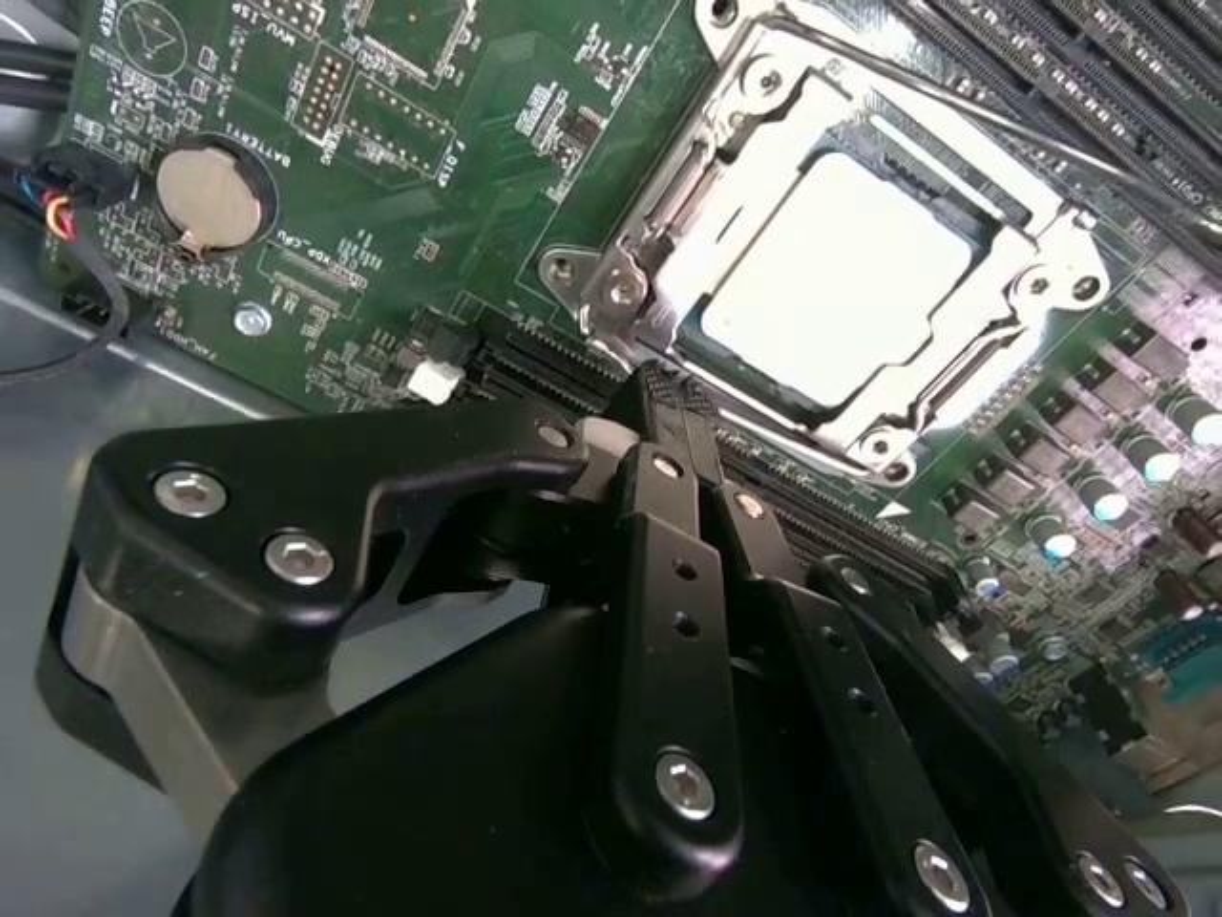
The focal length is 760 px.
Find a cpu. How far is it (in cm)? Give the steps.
Position in the image: (831, 277)
Edges: (774, 379), (907, 195)
Apparent size = √((907 - 774)² + (379 - 195)²) = 227 px
Physical size ≈ 4.4 cm
Distance = focal length × physical size / apparent size = 760 × 4.4 / 227 = 14.7 cm
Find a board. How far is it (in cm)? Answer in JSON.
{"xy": [384, 115], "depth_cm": 14.2}
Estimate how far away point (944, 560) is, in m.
0.199
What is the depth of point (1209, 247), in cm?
15.0
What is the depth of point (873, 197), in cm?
14.0
